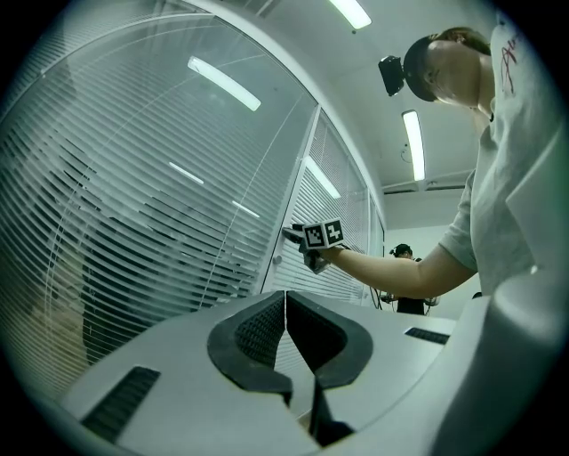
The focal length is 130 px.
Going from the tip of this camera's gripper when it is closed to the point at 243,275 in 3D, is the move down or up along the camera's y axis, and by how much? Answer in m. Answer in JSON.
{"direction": "down", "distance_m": 0.097}

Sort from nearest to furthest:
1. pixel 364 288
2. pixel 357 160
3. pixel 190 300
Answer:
1. pixel 190 300
2. pixel 364 288
3. pixel 357 160

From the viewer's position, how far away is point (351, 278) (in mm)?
914

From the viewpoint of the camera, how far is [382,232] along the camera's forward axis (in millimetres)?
2222

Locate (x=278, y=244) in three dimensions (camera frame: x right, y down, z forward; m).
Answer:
(-0.019, 0.060, 0.460)

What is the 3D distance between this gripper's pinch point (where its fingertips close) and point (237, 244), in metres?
0.319

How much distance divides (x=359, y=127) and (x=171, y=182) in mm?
2879

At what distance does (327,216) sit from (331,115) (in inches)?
40.33

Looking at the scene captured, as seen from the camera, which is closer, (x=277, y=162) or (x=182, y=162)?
(x=182, y=162)

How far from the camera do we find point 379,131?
1826mm

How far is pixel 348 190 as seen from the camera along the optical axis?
1.047 metres

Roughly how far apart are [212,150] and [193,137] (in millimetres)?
70

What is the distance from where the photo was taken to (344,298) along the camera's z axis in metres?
0.814

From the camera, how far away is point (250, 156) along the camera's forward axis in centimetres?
44.1

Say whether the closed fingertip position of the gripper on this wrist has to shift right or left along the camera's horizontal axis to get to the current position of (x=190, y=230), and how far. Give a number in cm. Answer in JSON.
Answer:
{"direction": "left", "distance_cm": 24.8}

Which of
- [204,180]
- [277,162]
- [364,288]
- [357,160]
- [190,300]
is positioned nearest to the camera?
[190,300]

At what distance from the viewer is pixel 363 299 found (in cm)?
109.7

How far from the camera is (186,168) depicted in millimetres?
299

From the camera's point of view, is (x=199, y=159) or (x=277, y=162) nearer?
(x=199, y=159)

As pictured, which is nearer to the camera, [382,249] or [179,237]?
[179,237]

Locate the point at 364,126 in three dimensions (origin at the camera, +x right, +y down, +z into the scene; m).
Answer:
(1.432, -1.815, 1.859)

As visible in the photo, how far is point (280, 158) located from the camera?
0.541 metres

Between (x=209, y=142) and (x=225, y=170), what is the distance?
4.04 inches

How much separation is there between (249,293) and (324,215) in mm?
544

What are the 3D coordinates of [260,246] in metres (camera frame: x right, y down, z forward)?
(-0.078, 0.065, 0.446)

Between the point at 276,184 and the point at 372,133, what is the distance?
2.682 m

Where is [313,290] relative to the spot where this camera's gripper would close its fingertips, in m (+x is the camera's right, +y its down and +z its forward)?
(0.129, 0.246, 0.478)
